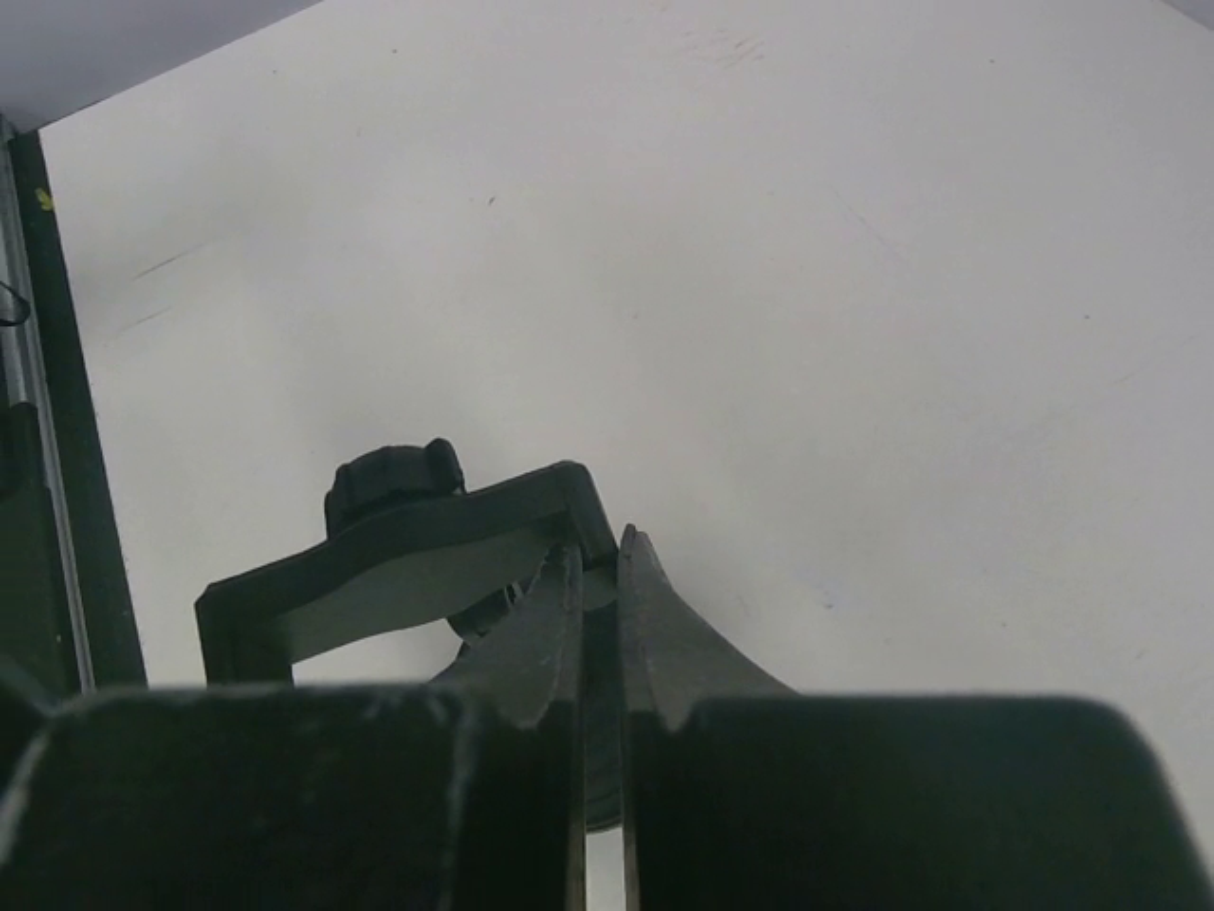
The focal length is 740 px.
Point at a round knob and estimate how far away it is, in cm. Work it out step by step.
Location: (391, 483)
Opposite edges: (326, 502), (455, 459)
Span in the image = √((455 - 326)² + (502 - 459)²) = 136 px
True span ≈ 2.7 cm
Distance = focal length · true span / span in the image = 740 · 2.7 / 136 = 14.7 cm
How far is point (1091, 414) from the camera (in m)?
0.350
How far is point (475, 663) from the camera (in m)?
0.086
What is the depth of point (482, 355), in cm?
41.6
